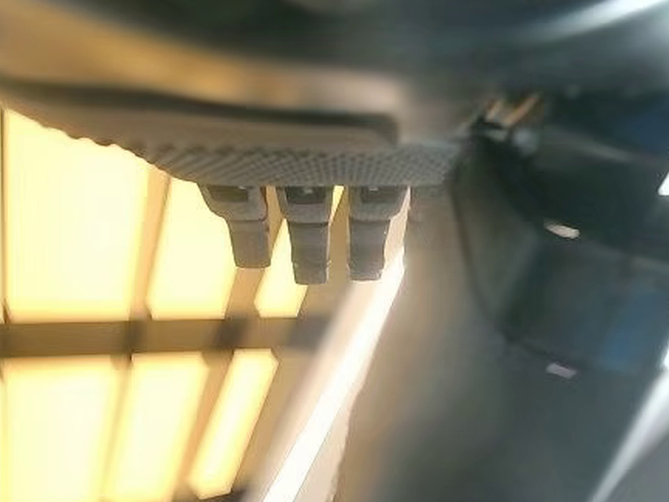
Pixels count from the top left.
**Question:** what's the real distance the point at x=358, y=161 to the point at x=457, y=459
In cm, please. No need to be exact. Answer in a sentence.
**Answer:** In the real scene, the point at x=358, y=161 and the point at x=457, y=459 are separated by 4 cm, point to point.

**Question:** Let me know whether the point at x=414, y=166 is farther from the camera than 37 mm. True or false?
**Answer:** true

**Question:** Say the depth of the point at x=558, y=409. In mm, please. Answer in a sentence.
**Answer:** From where the picture was taken, the point at x=558, y=409 is about 57 mm away.

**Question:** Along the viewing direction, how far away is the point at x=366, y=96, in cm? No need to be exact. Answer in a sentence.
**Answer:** Along the camera's viewing axis, the point at x=366, y=96 is 5 cm out.

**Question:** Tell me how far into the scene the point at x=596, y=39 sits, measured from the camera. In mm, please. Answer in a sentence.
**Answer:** The point at x=596, y=39 appears at a camera distance of 45 mm.

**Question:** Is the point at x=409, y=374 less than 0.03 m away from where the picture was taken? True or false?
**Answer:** false

